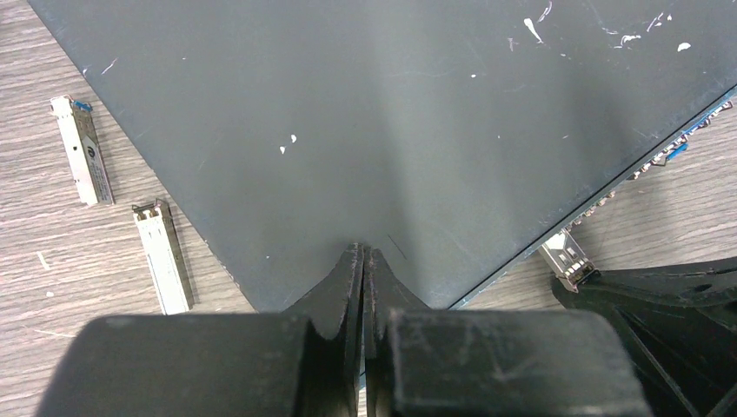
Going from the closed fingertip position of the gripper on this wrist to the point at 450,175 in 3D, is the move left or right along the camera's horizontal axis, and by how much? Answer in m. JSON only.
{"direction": "right", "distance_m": 0.036}

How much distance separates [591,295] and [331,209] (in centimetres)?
11.7

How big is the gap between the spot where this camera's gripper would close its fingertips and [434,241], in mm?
30

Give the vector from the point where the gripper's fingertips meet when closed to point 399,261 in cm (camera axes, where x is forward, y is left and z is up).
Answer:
(0.3, -1.5, -0.3)

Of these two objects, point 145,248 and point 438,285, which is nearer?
point 438,285

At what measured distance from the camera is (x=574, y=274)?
0.539ft

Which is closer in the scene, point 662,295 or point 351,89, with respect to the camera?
point 662,295

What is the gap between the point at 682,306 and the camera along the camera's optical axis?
11.6 cm

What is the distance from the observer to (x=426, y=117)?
156 millimetres

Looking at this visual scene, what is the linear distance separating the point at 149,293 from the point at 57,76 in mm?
125

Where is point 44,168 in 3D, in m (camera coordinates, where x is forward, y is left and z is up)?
(0.195, 0.170, 0.023)

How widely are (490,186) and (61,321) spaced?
0.223 meters

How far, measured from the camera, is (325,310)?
0.273 feet

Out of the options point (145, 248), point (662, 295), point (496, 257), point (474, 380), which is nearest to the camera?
point (474, 380)

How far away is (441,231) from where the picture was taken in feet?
0.504

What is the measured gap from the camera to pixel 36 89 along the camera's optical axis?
19.7 cm

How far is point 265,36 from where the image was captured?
0.155m

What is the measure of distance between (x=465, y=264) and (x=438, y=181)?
3.6 centimetres

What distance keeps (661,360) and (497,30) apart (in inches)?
5.67

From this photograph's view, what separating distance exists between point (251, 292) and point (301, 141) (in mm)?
64

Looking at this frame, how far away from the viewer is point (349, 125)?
0.155 meters

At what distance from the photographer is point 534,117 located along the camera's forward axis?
0.515 ft

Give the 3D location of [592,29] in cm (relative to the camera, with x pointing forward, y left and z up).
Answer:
(15.9, -9.6, 7.7)

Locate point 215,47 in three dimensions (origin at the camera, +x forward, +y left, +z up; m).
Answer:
(0.154, 0.063, 0.068)

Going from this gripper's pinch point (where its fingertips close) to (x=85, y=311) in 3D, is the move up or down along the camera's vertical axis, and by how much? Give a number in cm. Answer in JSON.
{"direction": "down", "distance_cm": 3.4}

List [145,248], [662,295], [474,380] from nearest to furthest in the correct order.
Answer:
[474,380] → [662,295] → [145,248]

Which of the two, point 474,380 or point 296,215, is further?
point 296,215
